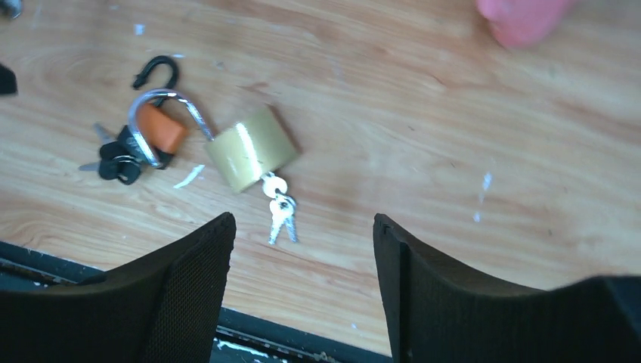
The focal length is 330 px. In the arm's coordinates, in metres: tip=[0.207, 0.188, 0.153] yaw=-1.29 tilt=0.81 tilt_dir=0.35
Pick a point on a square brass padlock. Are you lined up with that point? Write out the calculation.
Square brass padlock: pixel (249, 155)
Spot straight below the gripper: (322, 192)
Gap right in the picture ≈ -0.061 m
Gap up in the picture ≈ 0.033 m
Picture right, in the arm's axes = (cos(yaw), sin(yaw)) = (cos(-1.29), sin(-1.29)) = (0.277, -0.961)
Picture up, in the arm's axes = (-sin(yaw), cos(yaw)) = (0.961, 0.277)
Move = gap right × picture right + gap up × picture up = -0.061 × (0.277, -0.961) + 0.033 × (0.961, 0.277) = (0.015, 0.068) m
Target = tip + move = (0.207, 0.188) + (0.015, 0.068) = (0.222, 0.256) m
Distance to move = √(0.015² + 0.068²) = 0.070 m
Lined up (within 0.02 m)? 0.070 ≥ 0.02, so no
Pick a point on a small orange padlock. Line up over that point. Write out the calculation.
Small orange padlock: pixel (160, 130)
Spot straight below the gripper: (322, 192)
Gap right in the picture ≈ -0.133 m
Gap up in the picture ≈ 0.054 m
Picture right, in the arm's axes = (cos(yaw), sin(yaw)) = (cos(-1.29), sin(-1.29)) = (0.277, -0.961)
Picture up, in the arm's axes = (-sin(yaw), cos(yaw)) = (0.961, 0.277)
Move = gap right × picture right + gap up × picture up = -0.133 × (0.277, -0.961) + 0.054 × (0.961, 0.277) = (0.015, 0.143) m
Target = tip + move = (0.207, 0.188) + (0.015, 0.143) = (0.222, 0.331) m
Distance to move = √(0.015² + 0.143²) = 0.144 m
Already lined up (within 0.02 m)? 0.144 ≥ 0.02, so no
